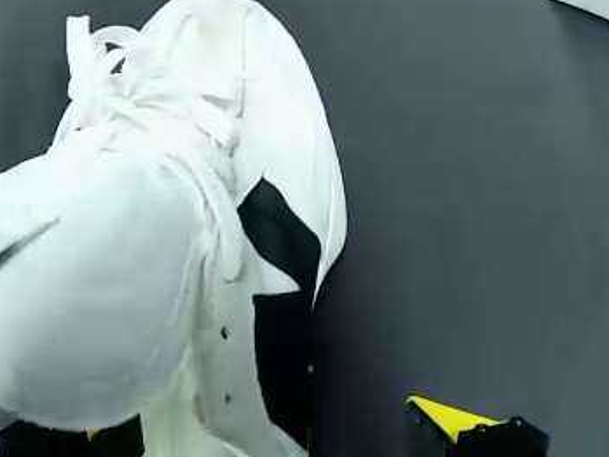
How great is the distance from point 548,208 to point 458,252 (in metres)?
0.070

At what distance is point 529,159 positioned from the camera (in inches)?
7.41

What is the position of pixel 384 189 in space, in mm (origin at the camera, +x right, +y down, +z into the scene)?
(42, -21, 187)

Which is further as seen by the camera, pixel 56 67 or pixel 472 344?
pixel 56 67

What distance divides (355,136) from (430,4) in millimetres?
115

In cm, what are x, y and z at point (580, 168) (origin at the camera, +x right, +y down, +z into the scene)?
(18.0, -4.5, 18.7)

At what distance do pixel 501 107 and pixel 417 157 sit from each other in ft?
0.228

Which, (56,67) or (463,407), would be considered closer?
(463,407)

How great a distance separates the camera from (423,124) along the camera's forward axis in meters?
0.190

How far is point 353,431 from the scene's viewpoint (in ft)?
0.579

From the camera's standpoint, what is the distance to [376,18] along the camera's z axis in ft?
0.647

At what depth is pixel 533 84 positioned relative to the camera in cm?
19.2

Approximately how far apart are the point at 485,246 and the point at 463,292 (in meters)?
0.028

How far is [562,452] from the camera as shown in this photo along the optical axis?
171 millimetres

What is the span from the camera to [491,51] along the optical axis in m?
0.195

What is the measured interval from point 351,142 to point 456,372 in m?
0.137

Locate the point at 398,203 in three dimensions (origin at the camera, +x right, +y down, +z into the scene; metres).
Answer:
(0.049, -0.014, 0.187)

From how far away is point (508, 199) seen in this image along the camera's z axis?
0.611 feet

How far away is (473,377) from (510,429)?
0.126 m

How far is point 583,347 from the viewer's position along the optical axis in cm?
17.7
